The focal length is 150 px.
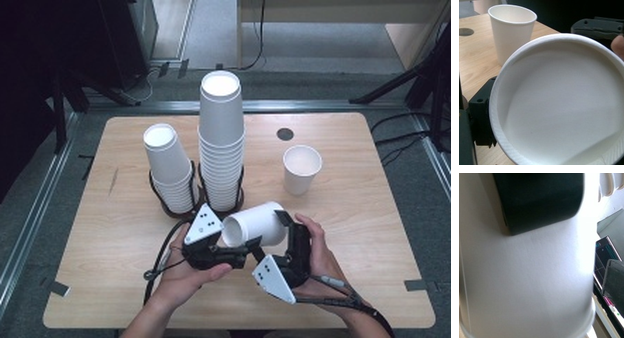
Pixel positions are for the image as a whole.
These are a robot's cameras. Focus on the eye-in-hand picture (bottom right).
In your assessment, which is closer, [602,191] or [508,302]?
[508,302]

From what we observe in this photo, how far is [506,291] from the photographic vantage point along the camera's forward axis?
6.1 cm

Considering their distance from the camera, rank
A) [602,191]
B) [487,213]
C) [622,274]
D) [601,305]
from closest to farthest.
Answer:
[487,213], [622,274], [602,191], [601,305]

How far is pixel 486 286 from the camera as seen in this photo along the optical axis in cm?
6.0

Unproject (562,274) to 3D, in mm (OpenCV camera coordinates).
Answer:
(8, 8, 63)

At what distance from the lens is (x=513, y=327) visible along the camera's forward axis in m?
0.068

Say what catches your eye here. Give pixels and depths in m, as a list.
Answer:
- cup wall (525, 277): 0.060 m

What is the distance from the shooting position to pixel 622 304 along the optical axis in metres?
0.079

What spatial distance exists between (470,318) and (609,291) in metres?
0.072

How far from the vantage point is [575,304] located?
0.231ft

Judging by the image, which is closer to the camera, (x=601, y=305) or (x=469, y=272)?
(x=469, y=272)

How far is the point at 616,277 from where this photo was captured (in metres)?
0.079

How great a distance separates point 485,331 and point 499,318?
0.013 metres

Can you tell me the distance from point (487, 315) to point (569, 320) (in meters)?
0.038

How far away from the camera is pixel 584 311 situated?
0.074 m

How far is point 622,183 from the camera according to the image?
0.192 metres

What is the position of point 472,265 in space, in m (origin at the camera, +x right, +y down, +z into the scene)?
(-0.028, 0.004, 0.058)
